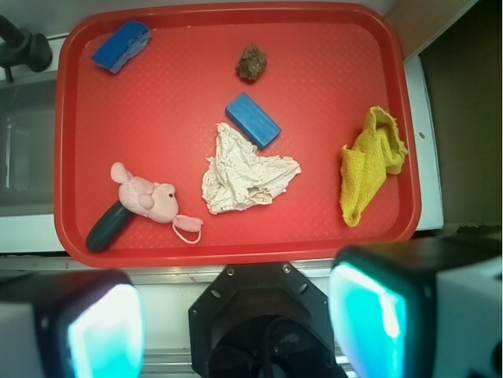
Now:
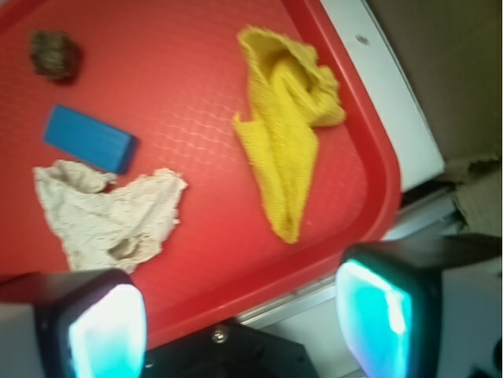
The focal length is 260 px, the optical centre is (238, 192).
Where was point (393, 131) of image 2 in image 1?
[421, 193]
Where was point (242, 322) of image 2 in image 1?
[297, 268]
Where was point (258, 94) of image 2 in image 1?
[367, 140]
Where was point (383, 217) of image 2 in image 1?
[402, 237]
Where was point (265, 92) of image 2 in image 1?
[372, 140]
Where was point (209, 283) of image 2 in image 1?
[286, 237]
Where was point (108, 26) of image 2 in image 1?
[286, 62]
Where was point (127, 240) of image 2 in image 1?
[257, 188]
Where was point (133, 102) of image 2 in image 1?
[285, 112]
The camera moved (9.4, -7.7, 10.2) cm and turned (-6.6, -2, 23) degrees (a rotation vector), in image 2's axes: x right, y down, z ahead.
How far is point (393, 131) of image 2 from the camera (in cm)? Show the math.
Match in image 1: (421, 193)
Lens distortion: too large to triangulate
Depth ≈ 18.9 cm
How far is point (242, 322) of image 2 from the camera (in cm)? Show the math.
Match in image 1: (297, 268)
Lens distortion: small
Corrected for the turn = (297, 268) rotated by (6.6, 2, -23) degrees = (324, 208)
Parallax in y = 208 − 322 = -114 px
Pixels from centre = 208 − 192 = 16 px
Depth = (focal length × move down − pixels from centre × move ahead) ÷ parallax = (260 × (-7.7) − 16 × 10.2) ÷ (-114) = (-2002 − 163.2) ÷ (-114) = -2165.2 ÷ (-114) = 19.0 cm
